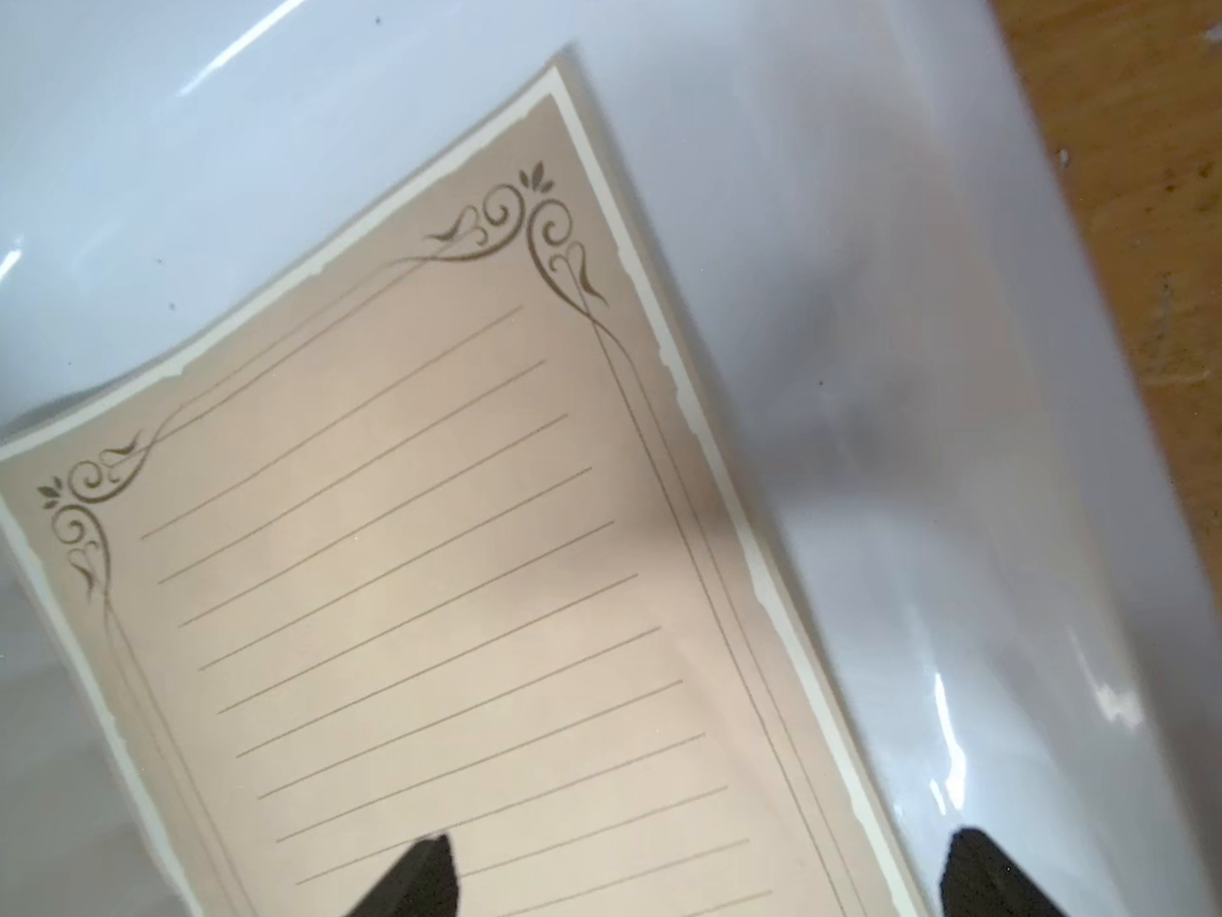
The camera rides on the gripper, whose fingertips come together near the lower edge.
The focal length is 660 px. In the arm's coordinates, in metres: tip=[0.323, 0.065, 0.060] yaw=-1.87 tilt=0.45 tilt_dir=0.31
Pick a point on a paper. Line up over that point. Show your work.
Paper: at (397, 566)
Spot straight below the gripper: (745, 727)
Offset right in the image ≈ -0.084 m
Offset up in the image ≈ 0.028 m
Image right, in the arm's axes = (cos(yaw), sin(yaw)) = (cos(-1.87), sin(-1.87)) = (-0.295, -0.956)
Image up, in the arm's axes = (-sin(yaw), cos(yaw)) = (0.956, -0.295)
Move = offset right × image right + offset up × image up = -0.084 × (-0.295, -0.956) + 0.028 × (0.956, -0.295) = (0.052, 0.072) m
Goal = tip + move = (0.323, 0.065) + (0.052, 0.072) = (0.375, 0.137) m
Length of the move = √(0.052² + 0.072²) = 0.089 m
Lined up to begin with (within 0.02 m)? 0.089 ≥ 0.02, so no
